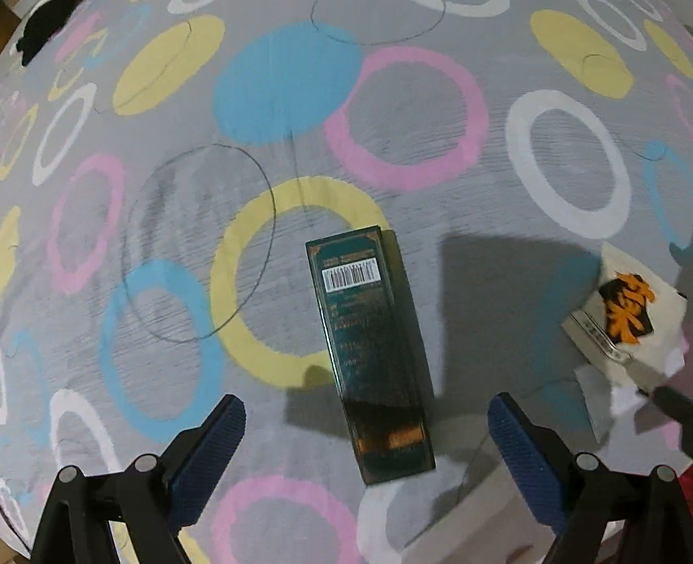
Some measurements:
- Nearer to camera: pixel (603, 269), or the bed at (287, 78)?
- Pixel (603, 269)
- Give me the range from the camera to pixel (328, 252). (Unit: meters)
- 0.139m
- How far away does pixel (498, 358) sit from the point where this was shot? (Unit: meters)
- 0.143m
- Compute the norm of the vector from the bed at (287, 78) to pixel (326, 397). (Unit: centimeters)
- 18.7cm
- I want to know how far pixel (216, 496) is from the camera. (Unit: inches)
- 5.6in
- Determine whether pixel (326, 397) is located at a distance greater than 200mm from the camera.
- Nope
